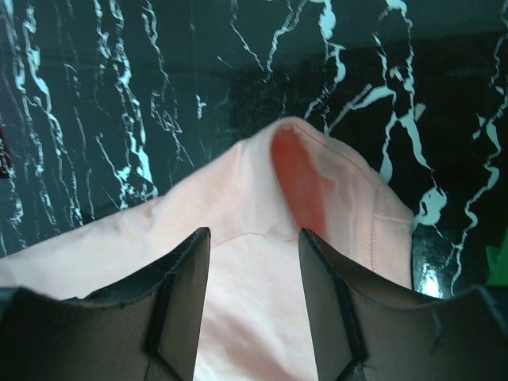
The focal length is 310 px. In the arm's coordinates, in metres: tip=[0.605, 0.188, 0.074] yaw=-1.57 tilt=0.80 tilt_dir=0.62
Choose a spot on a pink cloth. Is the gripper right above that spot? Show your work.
Pink cloth: pixel (288, 178)
Spot straight below the gripper: (290, 211)
Offset right in the image ≈ -0.005 m
Offset up in the image ≈ 0.019 m
Image right, in the arm's axes = (cos(yaw), sin(yaw)) = (cos(-1.57), sin(-1.57)) = (0.001, -1.000)
Image up, in the arm's axes = (-sin(yaw), cos(yaw)) = (1.000, 0.001)
Move = offset right * image right + offset up * image up = -0.005 * (0.001, -1.000) + 0.019 * (1.000, 0.001) = (0.019, 0.005) m
Goal = tip + move = (0.605, 0.188) + (0.019, 0.005) = (0.624, 0.193) m
Length of the move = sqrt(0.019^2 + 0.005^2) = 0.01965 m
Lined up (within 0.02 m)? 0.01965 < 0.02, so yes
